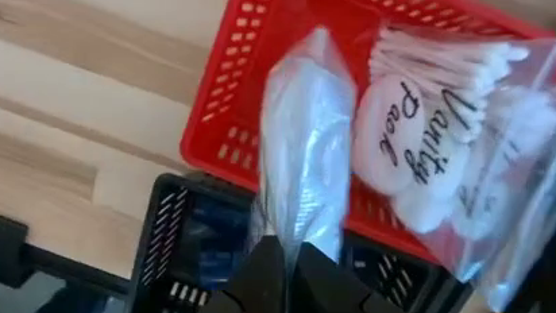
<question>Checking: how far is the red bin at (274, 15) from my camera right now? Reply in plain English.</question>
<answer>Maybe 23.5 centimeters.</answer>
<question>Distance of the slim silvery packet at (302, 149) from the lens? Reply in plain English.</question>
<answer>10.7 centimeters from the camera.</answer>
<question>Tell me how far into the scene the point at (201, 38) sits, measured from the camera. Reply in plain English.</question>
<answer>I'd estimate 24.6 centimeters.</answer>
